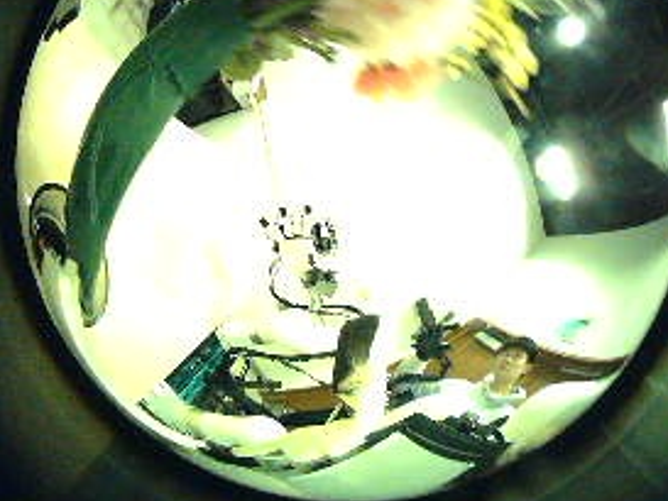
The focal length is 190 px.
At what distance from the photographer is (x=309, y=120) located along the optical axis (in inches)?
50.61

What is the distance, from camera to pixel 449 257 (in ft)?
5.018

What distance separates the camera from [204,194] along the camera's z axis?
2.231 feet

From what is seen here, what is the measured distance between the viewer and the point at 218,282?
27.47 inches

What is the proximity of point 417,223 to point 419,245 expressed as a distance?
18.6 cm

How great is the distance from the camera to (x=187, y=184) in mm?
567

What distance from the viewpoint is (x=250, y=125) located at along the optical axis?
1.282 metres

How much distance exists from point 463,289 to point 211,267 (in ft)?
6.307

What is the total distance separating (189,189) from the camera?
1.906 feet

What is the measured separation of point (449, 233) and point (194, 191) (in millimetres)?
1774

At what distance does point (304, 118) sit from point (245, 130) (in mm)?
541

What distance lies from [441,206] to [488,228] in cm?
61.0

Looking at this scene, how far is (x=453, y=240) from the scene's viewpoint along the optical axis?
1503 mm

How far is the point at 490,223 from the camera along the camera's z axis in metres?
1.489

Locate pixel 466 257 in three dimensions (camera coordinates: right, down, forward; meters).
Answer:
(1.187, 0.171, 1.541)

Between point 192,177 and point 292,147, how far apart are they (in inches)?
37.53

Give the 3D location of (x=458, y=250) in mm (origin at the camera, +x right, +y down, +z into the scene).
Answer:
(1100, 89, 1523)

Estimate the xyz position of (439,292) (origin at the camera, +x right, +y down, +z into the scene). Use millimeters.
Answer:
(898, 438, 1590)
